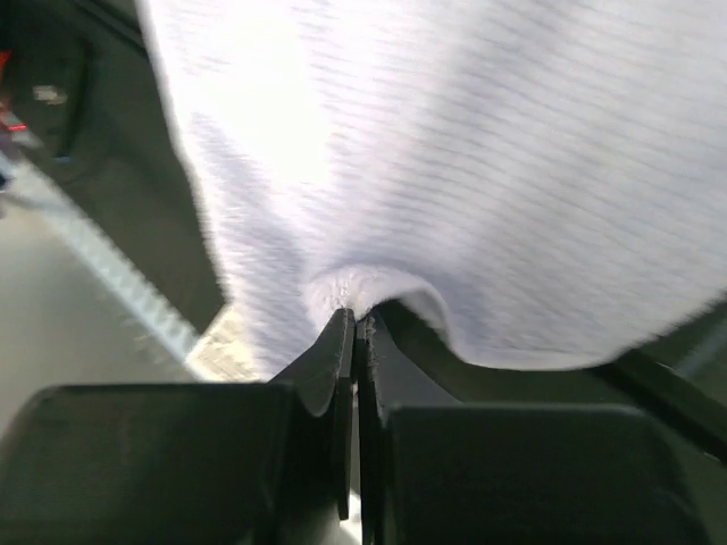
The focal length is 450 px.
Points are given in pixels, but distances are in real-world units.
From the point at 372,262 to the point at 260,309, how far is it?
49mm

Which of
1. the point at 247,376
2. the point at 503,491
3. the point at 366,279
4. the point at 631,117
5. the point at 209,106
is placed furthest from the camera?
the point at 247,376

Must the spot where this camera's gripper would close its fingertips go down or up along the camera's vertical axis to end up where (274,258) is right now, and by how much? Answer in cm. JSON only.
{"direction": "up", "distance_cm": 2.3}

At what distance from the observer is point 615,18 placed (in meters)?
0.123

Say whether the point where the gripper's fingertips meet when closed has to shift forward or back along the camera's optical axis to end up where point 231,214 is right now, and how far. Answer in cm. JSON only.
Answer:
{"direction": "forward", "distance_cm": 2.8}

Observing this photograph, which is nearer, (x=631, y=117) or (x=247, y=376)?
(x=631, y=117)

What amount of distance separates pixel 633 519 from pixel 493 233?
0.127 meters

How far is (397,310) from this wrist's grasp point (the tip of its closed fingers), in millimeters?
30

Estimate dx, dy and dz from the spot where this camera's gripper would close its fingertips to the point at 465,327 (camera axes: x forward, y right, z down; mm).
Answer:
(11, 39, 2)

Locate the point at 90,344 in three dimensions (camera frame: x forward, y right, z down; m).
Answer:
(0.281, -0.175, 0.046)

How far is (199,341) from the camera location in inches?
8.96

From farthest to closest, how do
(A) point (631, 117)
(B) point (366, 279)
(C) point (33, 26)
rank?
(C) point (33, 26)
(B) point (366, 279)
(A) point (631, 117)

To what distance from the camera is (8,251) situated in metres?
0.319

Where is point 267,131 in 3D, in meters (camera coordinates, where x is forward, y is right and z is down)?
(0.172, -0.038, -0.055)

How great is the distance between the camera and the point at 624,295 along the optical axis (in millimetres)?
134

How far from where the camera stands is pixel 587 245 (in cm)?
13.7

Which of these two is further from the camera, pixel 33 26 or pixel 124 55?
pixel 33 26

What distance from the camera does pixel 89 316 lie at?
0.907 feet

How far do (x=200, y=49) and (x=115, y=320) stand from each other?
0.555 ft

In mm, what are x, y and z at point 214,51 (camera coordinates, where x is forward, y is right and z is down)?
(174, -59, -87)

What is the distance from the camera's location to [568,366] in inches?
5.77

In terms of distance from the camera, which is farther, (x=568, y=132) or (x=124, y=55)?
(x=124, y=55)

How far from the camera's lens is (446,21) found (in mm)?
140

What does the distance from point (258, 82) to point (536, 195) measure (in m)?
0.112

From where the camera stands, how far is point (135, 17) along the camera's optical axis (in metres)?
0.218

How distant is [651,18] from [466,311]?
10.1cm

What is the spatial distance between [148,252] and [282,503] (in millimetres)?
230
